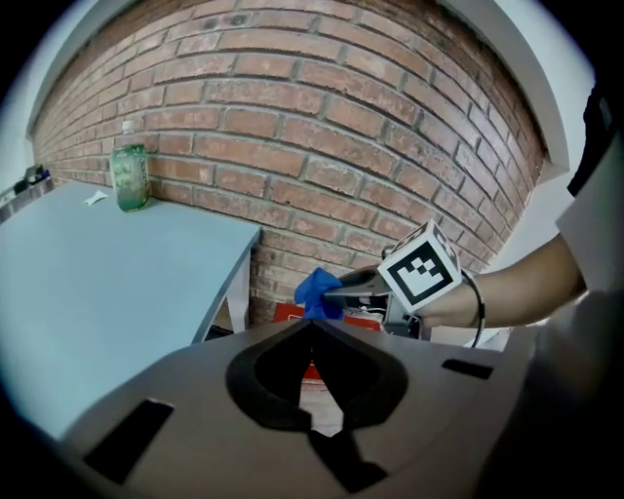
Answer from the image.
I want to know how far the spot at pixel (295, 238) is from the camera.
Answer: about 352 mm
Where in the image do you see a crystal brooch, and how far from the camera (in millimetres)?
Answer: I'd need a view that shows the crystal brooch, and this one doesn't.
If you measured from the camera, would the spot at pixel (195, 290) or the spot at pixel (282, 153) be closer?
Answer: the spot at pixel (195, 290)
Tell me the distance from the viewpoint to the box @ (290, 315).
Answer: about 399 mm
